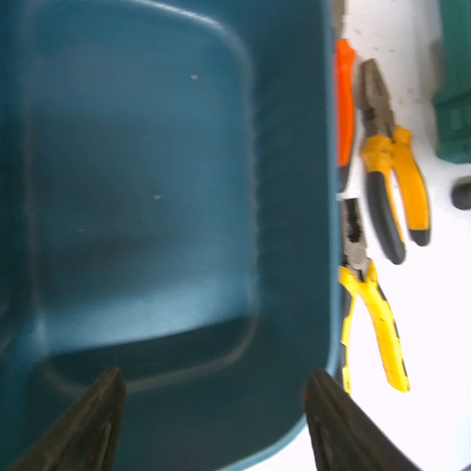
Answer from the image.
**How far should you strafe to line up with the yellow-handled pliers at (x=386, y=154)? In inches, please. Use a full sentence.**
For the fingers to line up with the yellow-handled pliers at (x=386, y=154), the hand should shift 5 inches to the right.

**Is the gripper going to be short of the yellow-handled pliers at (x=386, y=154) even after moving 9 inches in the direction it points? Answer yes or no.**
no

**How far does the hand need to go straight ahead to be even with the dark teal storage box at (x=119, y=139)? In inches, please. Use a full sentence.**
To be level with the dark teal storage box at (x=119, y=139), the gripper must still advance 4 inches.

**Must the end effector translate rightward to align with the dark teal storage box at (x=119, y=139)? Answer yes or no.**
no

